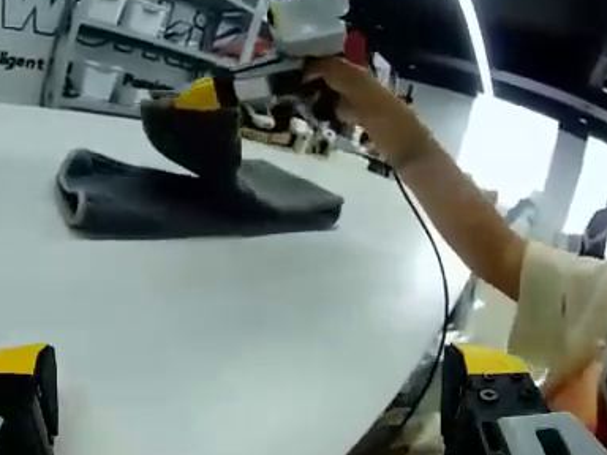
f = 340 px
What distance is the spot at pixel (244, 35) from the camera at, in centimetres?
306.6 centimetres

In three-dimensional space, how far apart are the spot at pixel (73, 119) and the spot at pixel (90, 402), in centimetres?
89.8 centimetres

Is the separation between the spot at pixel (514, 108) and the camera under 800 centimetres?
yes

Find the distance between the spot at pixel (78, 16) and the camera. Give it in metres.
1.363 metres

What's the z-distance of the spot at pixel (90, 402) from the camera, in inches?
4.3 inches

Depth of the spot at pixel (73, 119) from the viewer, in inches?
28.6 inches

